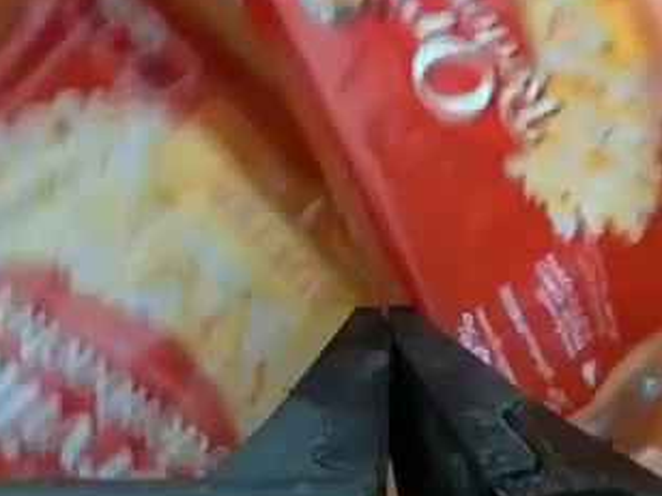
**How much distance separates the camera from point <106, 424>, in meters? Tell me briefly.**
The range from the camera to point <106, 424> is 0.124 m.

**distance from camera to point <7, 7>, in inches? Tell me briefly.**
Point <7, 7> sits 5.7 in from the camera.

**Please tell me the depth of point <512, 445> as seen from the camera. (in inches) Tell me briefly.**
The z-distance from the camera to point <512, 445> is 2.6 in.

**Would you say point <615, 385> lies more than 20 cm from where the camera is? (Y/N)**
N

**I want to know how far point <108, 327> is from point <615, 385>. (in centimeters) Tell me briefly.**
The estimated distance from point <615, 385> to point <108, 327> is 9.1 cm.

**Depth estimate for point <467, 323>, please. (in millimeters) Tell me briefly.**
Relative to the camera, point <467, 323> sits at a depth of 112 mm.

